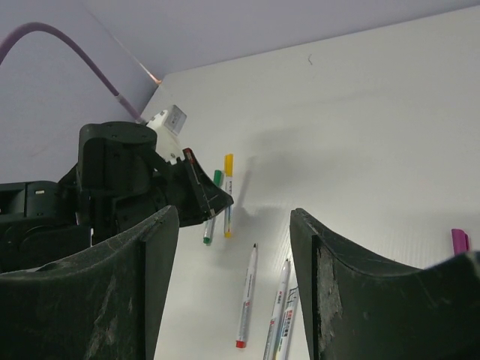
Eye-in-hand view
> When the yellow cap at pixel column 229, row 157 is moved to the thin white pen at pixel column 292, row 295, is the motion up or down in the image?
Down.
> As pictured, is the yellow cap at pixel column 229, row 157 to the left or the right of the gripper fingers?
Left.
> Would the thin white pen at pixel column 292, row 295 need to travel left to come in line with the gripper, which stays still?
Yes.
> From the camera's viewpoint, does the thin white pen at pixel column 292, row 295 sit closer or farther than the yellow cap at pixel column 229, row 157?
Closer.
